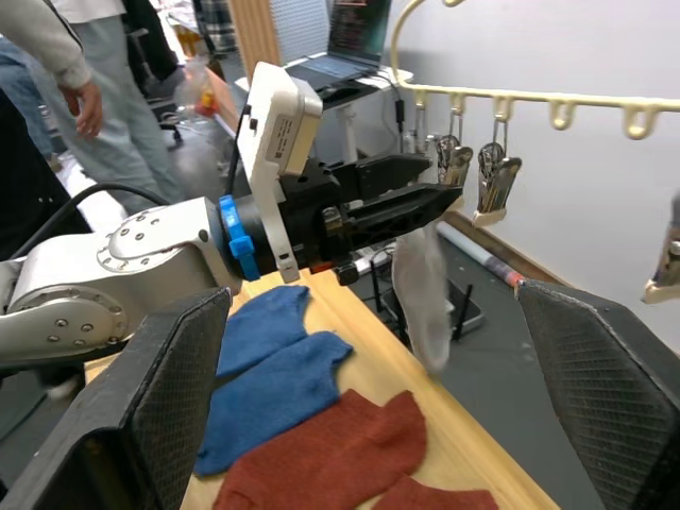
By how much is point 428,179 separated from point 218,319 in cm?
21.9

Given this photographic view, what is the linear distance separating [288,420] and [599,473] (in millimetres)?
323

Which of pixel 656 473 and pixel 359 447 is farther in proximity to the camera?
pixel 359 447

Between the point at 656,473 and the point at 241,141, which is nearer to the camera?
the point at 656,473

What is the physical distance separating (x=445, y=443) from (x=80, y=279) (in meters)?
0.287

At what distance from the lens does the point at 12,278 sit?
0.232 meters

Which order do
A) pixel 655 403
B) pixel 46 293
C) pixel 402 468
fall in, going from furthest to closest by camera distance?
pixel 402 468
pixel 46 293
pixel 655 403

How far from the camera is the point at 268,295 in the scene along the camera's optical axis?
1.621 feet

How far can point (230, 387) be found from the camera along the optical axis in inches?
15.49

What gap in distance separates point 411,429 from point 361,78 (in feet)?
3.627

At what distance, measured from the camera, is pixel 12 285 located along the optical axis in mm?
231

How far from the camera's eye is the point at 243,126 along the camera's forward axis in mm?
232

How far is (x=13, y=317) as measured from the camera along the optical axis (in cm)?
20.6

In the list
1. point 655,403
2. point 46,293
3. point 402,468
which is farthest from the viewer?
point 402,468

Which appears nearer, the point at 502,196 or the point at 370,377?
the point at 502,196

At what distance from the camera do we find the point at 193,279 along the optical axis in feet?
0.759

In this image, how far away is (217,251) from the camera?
0.228 meters

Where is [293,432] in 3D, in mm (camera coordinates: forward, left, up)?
(353, 40, -157)

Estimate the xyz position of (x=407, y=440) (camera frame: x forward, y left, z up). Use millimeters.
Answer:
(332, -54, -154)

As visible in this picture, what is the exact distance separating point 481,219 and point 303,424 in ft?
0.760

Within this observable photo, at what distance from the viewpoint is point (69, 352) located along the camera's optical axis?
229 mm

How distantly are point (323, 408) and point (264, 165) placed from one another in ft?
0.806

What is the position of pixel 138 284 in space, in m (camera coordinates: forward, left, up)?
(0.218, 0.106, -0.018)
